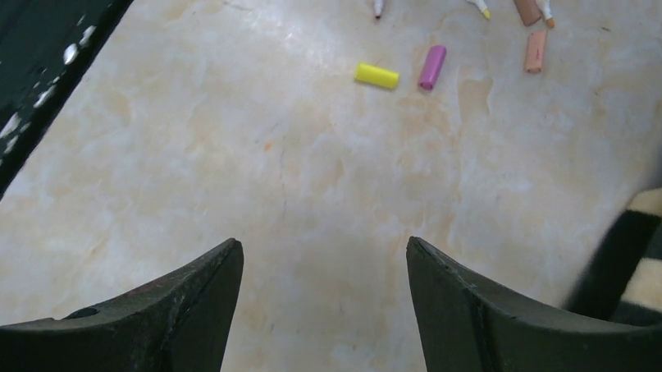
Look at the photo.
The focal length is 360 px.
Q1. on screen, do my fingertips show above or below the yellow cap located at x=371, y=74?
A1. The fingertips appear below the yellow cap located at x=371, y=74 in the photo.

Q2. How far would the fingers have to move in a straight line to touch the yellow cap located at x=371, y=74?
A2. My estimate: 154 mm.

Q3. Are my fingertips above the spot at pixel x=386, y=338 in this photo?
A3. Yes.

